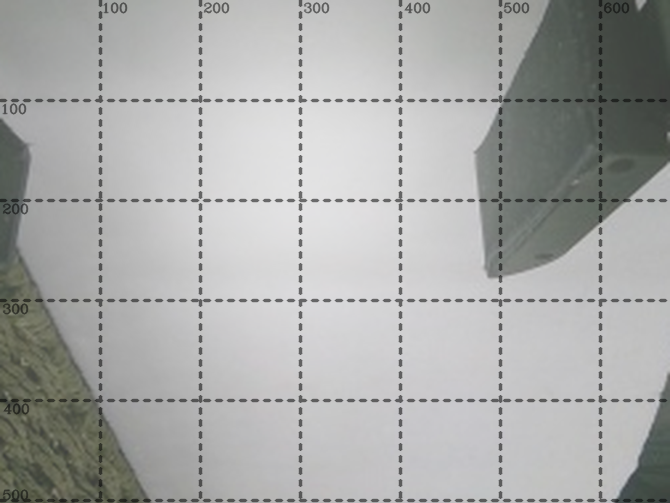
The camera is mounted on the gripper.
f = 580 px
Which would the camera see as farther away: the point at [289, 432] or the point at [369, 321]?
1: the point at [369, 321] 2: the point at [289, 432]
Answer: 2
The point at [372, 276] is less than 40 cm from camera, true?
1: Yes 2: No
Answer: 1
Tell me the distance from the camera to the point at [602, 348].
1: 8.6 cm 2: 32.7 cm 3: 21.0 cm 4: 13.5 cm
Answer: 3
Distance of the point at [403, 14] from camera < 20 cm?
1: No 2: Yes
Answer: 2
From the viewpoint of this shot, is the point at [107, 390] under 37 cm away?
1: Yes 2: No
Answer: 1
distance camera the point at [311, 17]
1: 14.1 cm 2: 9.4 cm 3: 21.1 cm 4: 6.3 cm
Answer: 1
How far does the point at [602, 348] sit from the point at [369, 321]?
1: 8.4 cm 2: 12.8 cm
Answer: 1
